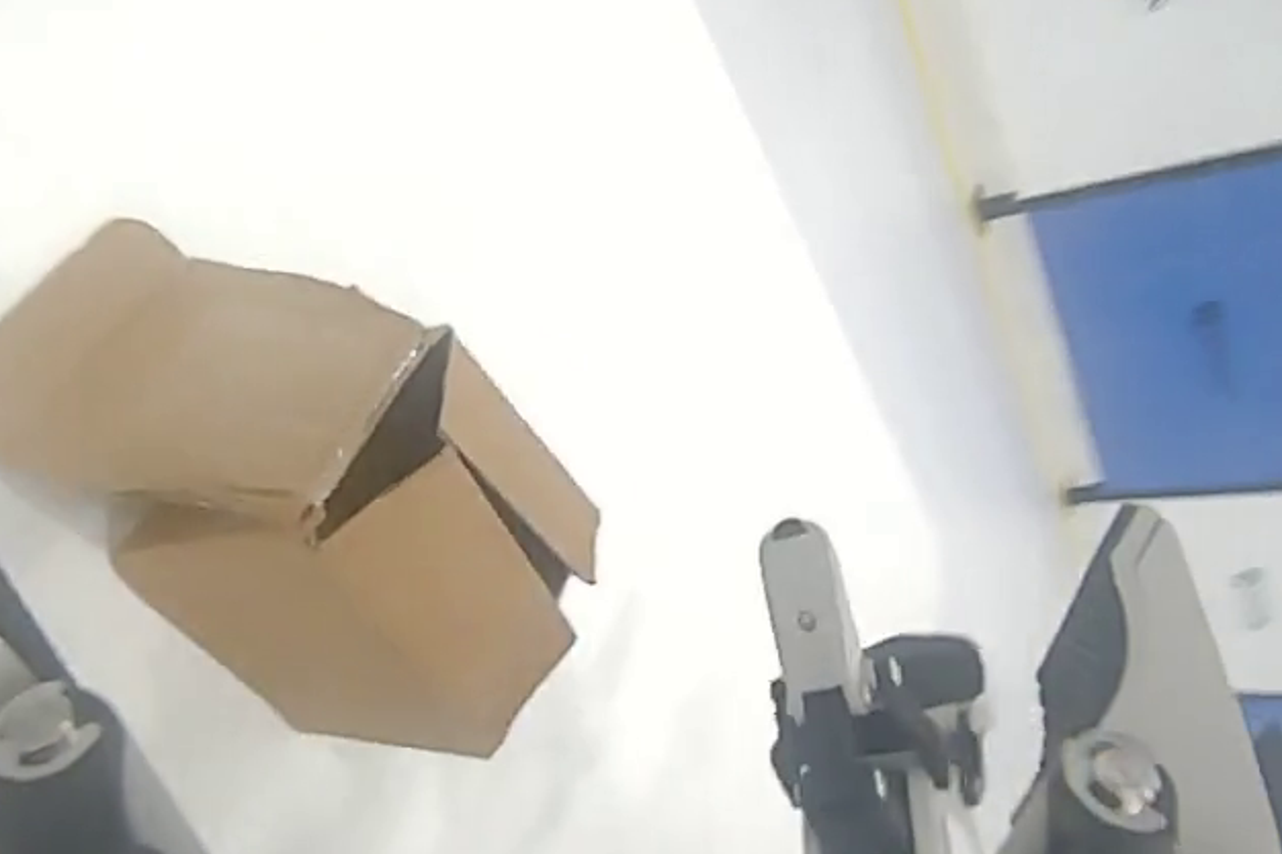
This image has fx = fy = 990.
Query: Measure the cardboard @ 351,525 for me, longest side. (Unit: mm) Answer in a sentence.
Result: The object referred to as the cardboard @ 351,525 is roughly 164 mm long.
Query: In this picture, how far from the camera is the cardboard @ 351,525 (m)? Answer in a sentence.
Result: From the lens, the cardboard @ 351,525 is about 0.217 m away.
